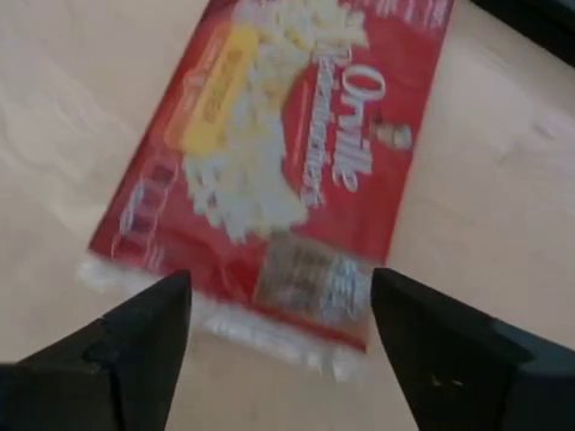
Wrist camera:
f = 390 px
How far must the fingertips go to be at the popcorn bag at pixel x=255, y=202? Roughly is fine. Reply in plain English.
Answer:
The popcorn bag at pixel x=255, y=202 lies roughly 4cm from the fingertips.
